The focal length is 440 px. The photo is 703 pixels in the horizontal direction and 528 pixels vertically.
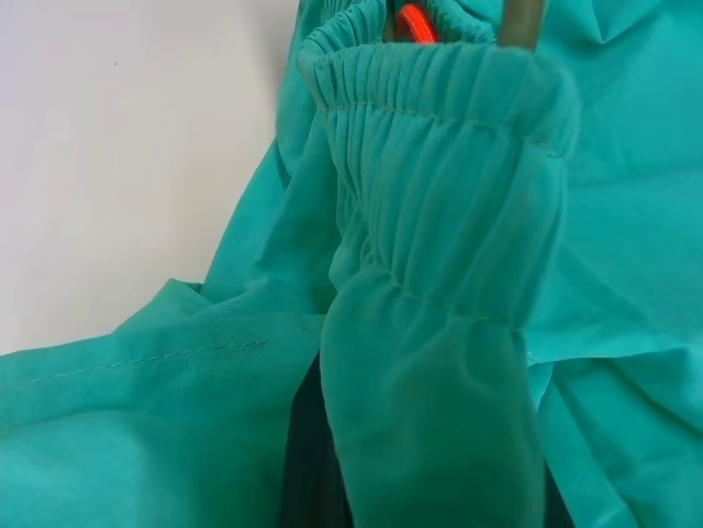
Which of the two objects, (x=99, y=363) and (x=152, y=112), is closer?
(x=99, y=363)

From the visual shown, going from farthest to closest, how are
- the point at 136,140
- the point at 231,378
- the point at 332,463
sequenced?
the point at 136,140 > the point at 231,378 > the point at 332,463

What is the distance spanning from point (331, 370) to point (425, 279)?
0.064 ft

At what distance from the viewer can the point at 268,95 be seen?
0.647ft

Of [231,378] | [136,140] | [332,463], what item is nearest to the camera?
[332,463]

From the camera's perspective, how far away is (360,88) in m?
0.078

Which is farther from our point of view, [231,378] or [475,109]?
[231,378]

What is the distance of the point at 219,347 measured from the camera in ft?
0.322

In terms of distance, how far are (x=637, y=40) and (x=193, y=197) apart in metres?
0.174

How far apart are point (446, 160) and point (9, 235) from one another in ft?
0.626

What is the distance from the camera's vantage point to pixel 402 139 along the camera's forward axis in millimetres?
69

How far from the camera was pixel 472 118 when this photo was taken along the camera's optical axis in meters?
0.062

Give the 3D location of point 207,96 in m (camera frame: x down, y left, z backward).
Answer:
(-0.078, 0.067, -0.197)

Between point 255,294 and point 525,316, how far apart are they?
0.072 meters

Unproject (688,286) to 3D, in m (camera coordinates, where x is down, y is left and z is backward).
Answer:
(0.005, -0.079, -0.101)

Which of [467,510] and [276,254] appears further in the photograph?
[276,254]

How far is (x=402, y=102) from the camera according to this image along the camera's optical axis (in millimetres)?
70

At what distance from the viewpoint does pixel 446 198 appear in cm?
6.3

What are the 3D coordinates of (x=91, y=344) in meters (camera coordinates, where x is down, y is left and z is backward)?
(0.019, 0.061, -0.099)

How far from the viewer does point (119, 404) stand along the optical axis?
93 mm

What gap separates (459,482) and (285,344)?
49mm

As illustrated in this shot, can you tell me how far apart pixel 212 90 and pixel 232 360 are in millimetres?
149

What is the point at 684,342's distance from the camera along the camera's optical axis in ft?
0.314
